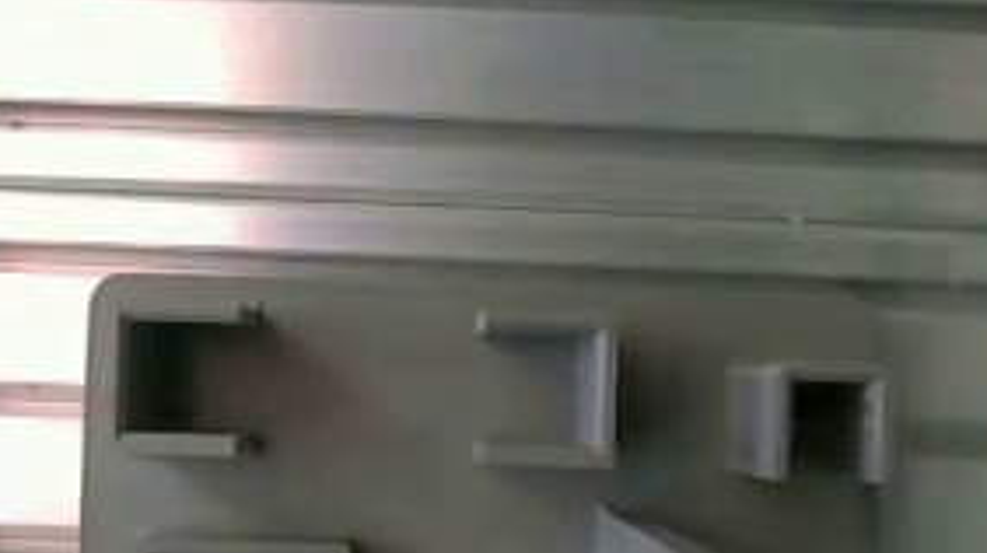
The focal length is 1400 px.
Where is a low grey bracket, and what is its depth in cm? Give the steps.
Location: (792, 418)
Opposite edges: (728, 420), (889, 425)
Span in pixels = √((889 - 728)² + (425 - 420)²) = 161 px
Actual span ≈ 4.3 cm
Depth = focal length · actual span / span in pixels = 1400 · 4.3 / 161 = 37.4 cm
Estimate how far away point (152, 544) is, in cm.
36.9
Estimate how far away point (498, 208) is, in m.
0.39
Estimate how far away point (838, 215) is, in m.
0.39
